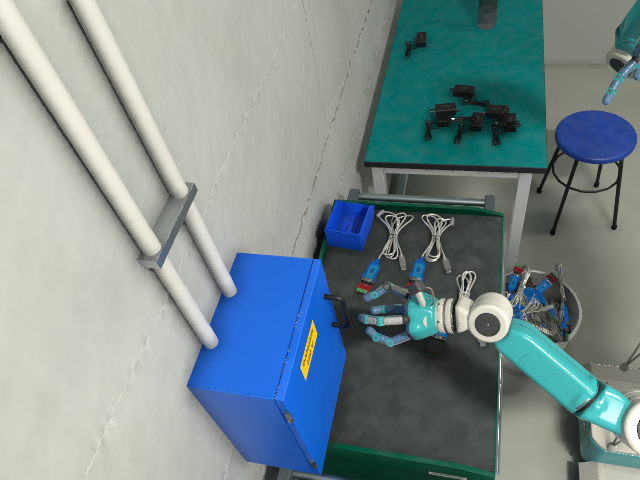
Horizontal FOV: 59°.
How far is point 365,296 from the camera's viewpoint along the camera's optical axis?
104.1 cm

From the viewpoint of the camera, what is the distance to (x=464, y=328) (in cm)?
94.9

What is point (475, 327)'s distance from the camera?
3.062ft

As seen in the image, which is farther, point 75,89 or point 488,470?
point 488,470

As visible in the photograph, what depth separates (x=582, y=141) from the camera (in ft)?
7.205

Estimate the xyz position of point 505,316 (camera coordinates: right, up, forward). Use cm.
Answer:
(29.8, -12.3, 91.3)

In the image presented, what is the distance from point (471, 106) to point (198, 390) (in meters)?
1.495

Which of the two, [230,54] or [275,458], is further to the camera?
[275,458]

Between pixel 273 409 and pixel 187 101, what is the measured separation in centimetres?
48.4

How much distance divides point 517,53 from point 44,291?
2.015 m

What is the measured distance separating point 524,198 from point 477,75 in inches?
20.43

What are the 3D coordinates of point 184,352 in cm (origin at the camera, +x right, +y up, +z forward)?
(-20.8, -17.3, 87.4)

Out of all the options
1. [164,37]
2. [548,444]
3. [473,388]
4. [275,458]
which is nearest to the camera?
[164,37]

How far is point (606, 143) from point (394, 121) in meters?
0.848

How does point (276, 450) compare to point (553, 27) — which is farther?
point (553, 27)

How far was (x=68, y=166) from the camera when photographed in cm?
59.7

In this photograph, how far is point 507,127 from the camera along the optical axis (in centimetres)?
186.4

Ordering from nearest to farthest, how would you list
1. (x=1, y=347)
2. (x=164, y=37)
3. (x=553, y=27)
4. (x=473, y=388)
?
1. (x=1, y=347)
2. (x=164, y=37)
3. (x=473, y=388)
4. (x=553, y=27)

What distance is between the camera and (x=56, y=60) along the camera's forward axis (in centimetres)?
56.9

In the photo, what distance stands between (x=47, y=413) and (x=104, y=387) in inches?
3.73

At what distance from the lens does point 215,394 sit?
88.7cm

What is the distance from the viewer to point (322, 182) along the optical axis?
62.50 inches

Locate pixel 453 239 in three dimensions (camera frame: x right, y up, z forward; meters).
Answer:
(0.345, 0.001, 1.469)
